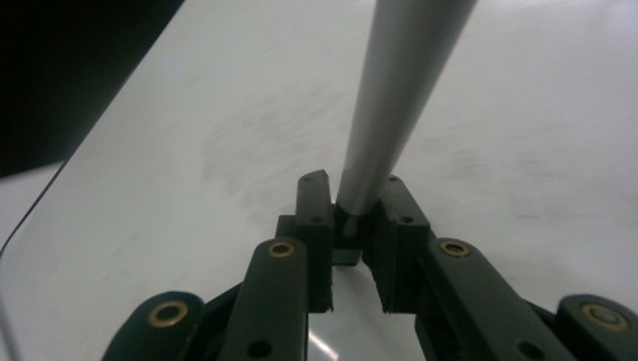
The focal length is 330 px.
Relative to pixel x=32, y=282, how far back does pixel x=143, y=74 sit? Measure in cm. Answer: 4.4 centimeters
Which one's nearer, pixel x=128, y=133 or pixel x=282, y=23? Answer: pixel x=282, y=23
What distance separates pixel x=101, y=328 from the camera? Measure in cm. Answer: 16.1 centimeters
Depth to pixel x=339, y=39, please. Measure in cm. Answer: 16.6 centimeters
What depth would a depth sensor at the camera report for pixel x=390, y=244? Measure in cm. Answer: 7.7 centimeters
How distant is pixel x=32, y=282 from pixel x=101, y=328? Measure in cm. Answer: 8.5 centimeters
